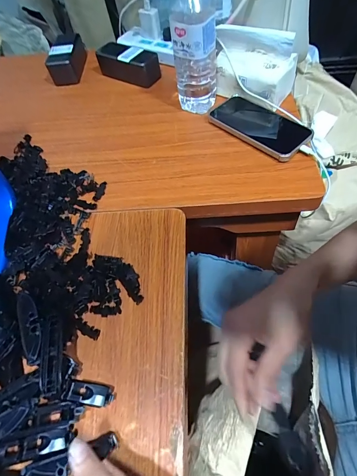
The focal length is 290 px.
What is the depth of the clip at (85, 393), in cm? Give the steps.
Opposite edges: (64, 390), (114, 398)
True size: about 4.9 cm
Size in the image = sqrt((114 - 64)^2 + (398 - 390)^2) = 51 px
Depth = focal length * true size / size in the image = 290 * 4.9 / 51 = 27.9 cm
